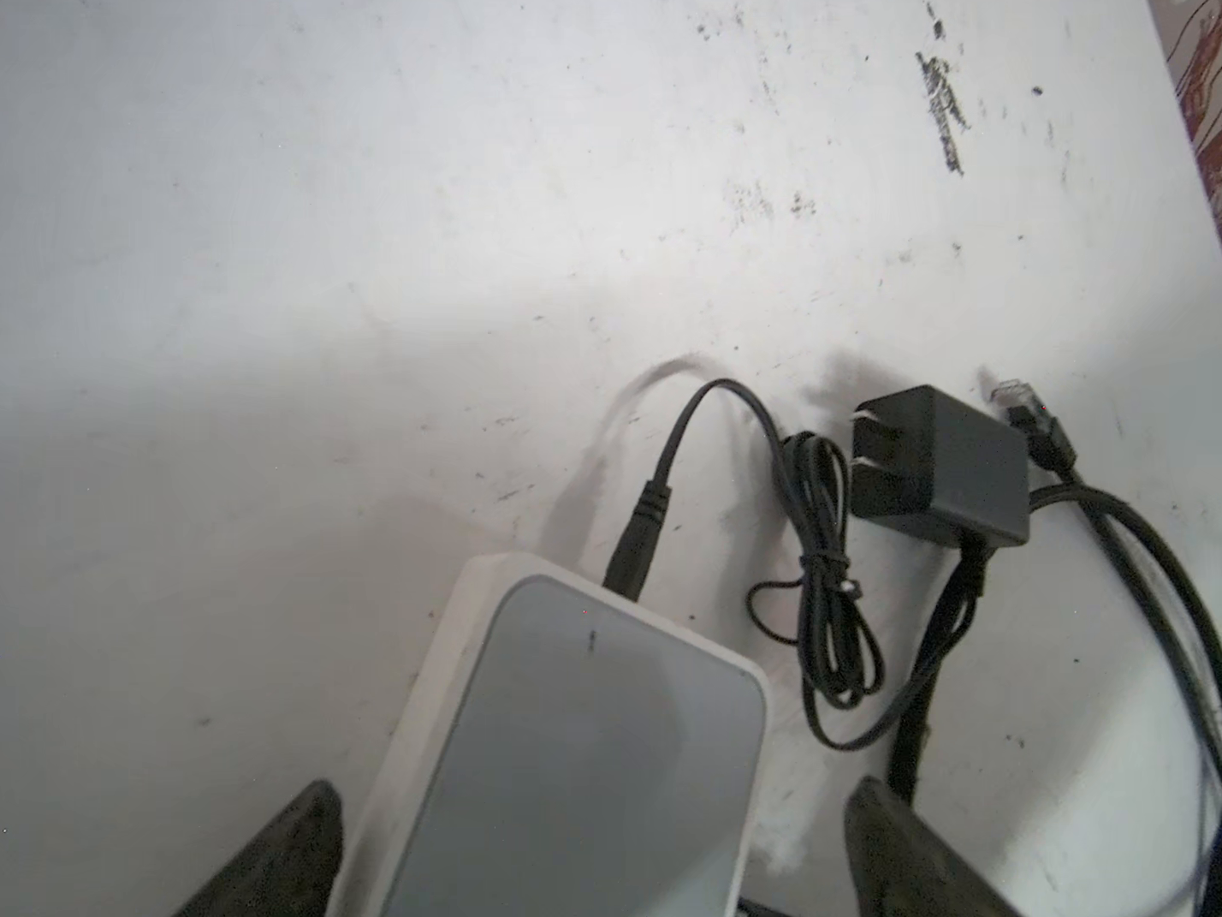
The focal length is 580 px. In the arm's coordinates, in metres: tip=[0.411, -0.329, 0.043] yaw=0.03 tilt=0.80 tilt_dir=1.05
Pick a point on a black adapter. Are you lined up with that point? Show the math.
Black adapter: pixel (939, 464)
Spot straight below the gripper: (519, 764)
Error right in the image ≈ 0.109 m
Error up in the image ≈ 0.064 m
Image right, in the arm's axes = (cos(yaw), sin(yaw)) = (cos(0.03), sin(0.03)) = (1.000, 0.030)
Image up, in the arm's axes = (-sin(yaw), cos(yaw)) = (-0.030, 1.000)
Move = error right × image right + error up × image up = 0.109 × (1.000, 0.030) + 0.064 × (-0.030, 1.000) = (0.107, 0.067) m
Target = tip + move = (0.411, -0.329) + (0.107, 0.067) = (0.518, -0.262) m
Length of the move = √(0.107² + 0.067²) = 0.126 m
Lined up (within 0.02 m)? 0.126 ≥ 0.02, so no
